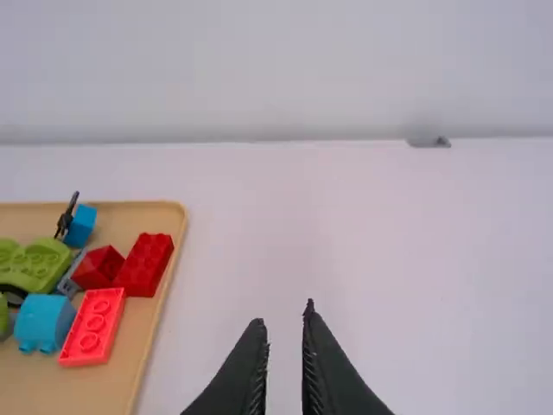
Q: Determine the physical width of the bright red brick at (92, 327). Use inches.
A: 1.4 in
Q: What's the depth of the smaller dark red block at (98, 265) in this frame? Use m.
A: 0.290 m
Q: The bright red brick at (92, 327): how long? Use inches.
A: 2.5 in
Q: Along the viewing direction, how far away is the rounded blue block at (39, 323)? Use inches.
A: 9.8 in
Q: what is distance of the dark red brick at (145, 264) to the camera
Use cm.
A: 30.3 cm
